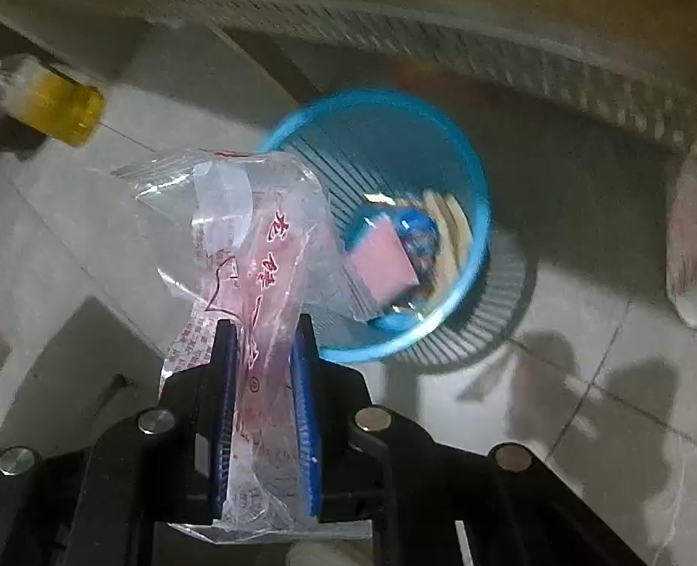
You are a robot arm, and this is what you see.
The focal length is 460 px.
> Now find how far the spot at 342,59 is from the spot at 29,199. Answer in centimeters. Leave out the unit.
94.4
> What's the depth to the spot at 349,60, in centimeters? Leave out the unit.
67.4
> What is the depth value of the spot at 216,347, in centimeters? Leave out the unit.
10.3
